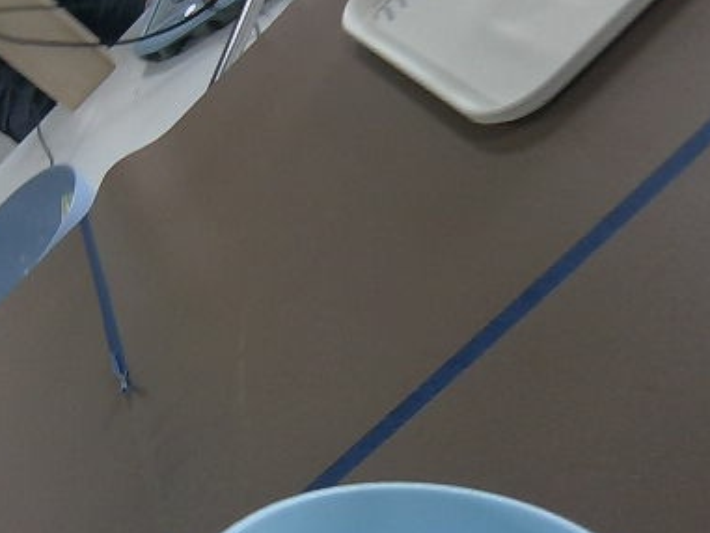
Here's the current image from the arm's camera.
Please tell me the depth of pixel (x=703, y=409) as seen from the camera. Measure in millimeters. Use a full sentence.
The estimated depth of pixel (x=703, y=409) from the camera is 266 mm.

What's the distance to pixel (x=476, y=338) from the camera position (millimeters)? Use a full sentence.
Pixel (x=476, y=338) appears at a camera distance of 342 mm.

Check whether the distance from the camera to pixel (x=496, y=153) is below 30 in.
yes

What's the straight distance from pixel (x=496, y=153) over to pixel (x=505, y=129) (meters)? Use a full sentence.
Pixel (x=505, y=129) lies at a distance from pixel (x=496, y=153) of about 0.014 m.

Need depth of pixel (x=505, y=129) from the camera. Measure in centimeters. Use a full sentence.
The camera is separated from pixel (x=505, y=129) by 40.8 cm.

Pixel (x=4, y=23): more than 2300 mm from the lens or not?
no

